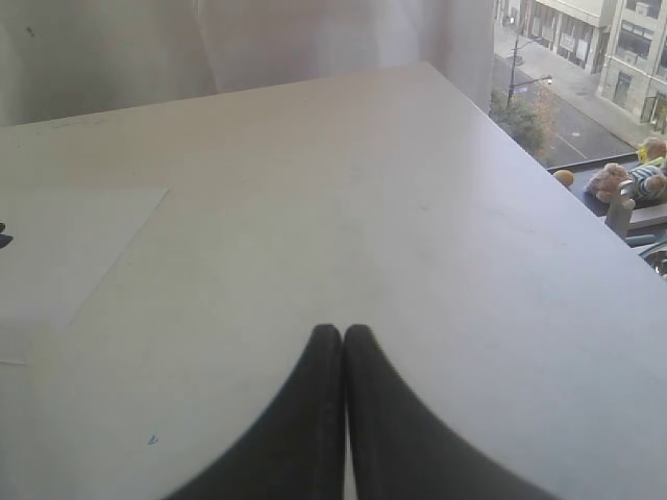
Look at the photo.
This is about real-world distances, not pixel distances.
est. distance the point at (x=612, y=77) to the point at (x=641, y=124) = 23 centimeters
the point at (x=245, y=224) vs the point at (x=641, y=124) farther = the point at (x=641, y=124)
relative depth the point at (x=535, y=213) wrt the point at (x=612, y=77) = -174 centimeters
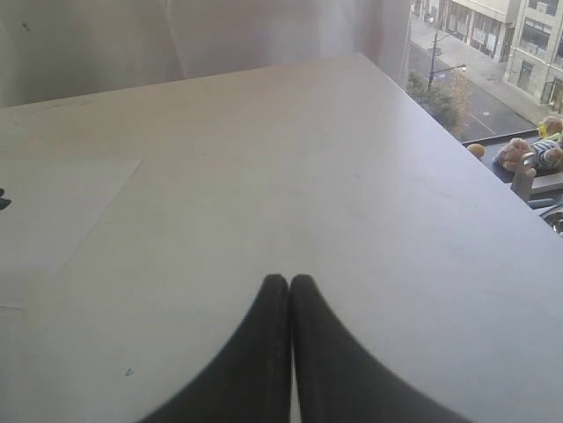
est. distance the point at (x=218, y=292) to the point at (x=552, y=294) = 23 centimeters
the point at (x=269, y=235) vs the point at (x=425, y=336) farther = the point at (x=269, y=235)
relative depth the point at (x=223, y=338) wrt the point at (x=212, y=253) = -7 centimeters
